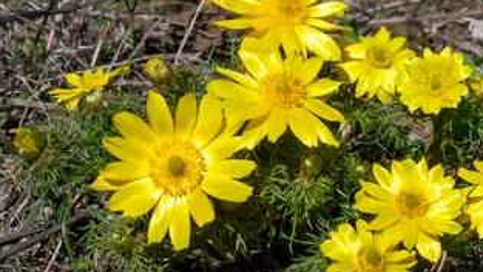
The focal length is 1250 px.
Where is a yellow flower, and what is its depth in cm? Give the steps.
Location: (175, 166)
Edge pixels: (108, 204), (233, 133)
Apparent size = √((233 - 108)² + (204 - 133)²) = 144 px
Actual size ≈ 5.6 cm
Distance = focal length · actual size / apparent size = 1250 · 5.6 / 144 = 48.6 cm
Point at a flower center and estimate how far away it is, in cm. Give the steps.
Location: (176, 167)
Edge pixels: (168, 139), (185, 193)
Apparent size = √((185 - 168)² + (193 - 139)²) = 57 px
Actual size ≈ 2.2 cm
Distance = focal length · actual size / apparent size = 1250 · 2.2 / 57 = 48.2 cm
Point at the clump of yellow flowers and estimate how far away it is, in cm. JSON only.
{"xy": [307, 116], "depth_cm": 48.6}
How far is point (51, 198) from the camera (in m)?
0.55
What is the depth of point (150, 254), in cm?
50.4
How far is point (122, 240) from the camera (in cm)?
49.2
